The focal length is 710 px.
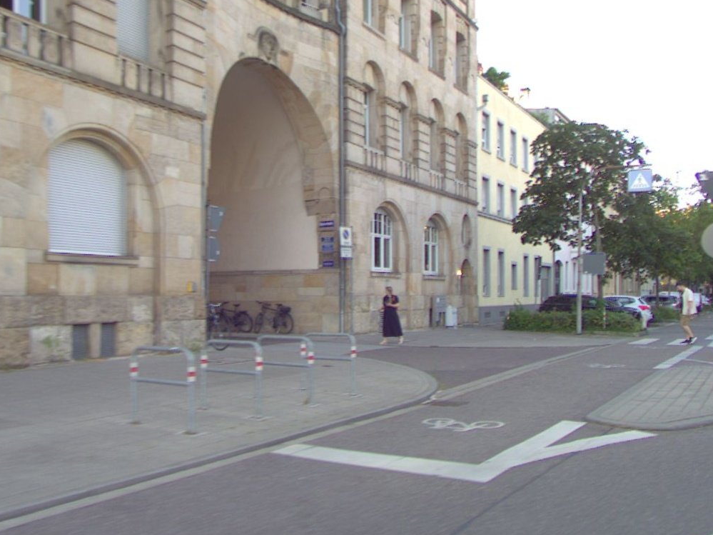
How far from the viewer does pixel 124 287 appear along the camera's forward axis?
1454 centimetres

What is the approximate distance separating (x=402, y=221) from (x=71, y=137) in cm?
1570

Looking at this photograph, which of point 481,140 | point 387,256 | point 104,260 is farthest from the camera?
point 481,140

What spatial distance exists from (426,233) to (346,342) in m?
11.2

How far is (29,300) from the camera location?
12076 millimetres

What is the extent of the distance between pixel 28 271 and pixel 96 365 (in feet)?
6.99

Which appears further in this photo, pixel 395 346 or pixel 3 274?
pixel 395 346

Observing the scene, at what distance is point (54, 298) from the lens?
12.8 meters

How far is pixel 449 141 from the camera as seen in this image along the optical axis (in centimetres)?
3151

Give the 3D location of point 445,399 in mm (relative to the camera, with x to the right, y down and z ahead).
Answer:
(1227, 1807, 10402)

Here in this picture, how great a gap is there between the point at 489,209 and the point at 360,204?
550 inches

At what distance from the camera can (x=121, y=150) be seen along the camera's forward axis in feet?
48.2

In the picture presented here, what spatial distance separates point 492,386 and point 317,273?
12.4 m

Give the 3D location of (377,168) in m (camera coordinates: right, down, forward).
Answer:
(0.67, -3.26, 25.13)

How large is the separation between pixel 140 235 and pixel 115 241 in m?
0.60

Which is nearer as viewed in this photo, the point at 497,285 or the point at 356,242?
the point at 356,242

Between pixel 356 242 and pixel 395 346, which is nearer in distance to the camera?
pixel 395 346

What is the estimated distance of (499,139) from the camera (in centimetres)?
3854

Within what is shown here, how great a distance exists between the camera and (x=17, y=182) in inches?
472

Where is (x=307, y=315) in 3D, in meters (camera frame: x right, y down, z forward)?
(-1.63, 1.54, 23.78)

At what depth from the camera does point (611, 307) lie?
31927 millimetres

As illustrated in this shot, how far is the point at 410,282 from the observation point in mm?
27982

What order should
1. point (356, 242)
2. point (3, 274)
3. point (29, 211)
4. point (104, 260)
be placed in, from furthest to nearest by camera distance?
point (356, 242)
point (104, 260)
point (29, 211)
point (3, 274)
